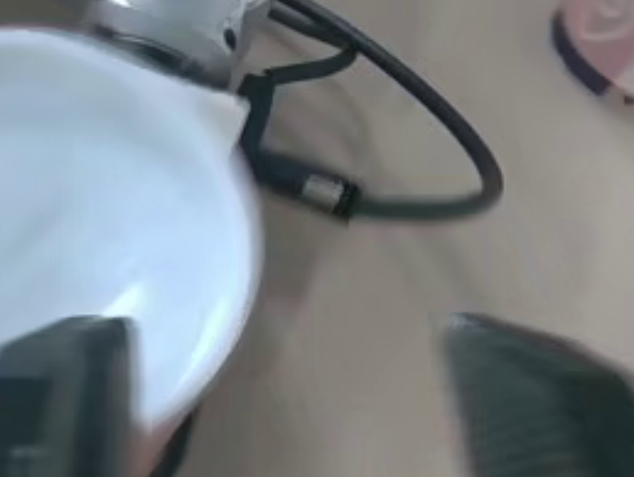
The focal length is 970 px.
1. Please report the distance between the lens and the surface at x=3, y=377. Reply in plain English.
I'd estimate 7.7 cm.
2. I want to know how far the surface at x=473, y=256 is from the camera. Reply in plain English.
Maybe 32.6 cm.
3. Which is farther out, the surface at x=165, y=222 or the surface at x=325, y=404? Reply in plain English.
The farther one is the surface at x=325, y=404.
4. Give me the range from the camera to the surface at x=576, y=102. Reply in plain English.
About 37.7 cm.
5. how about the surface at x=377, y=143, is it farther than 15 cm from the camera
yes
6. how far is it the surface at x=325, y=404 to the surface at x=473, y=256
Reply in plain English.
About 7.7 cm apart.
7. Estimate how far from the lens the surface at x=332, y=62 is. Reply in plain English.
I'd say 34.0 cm.
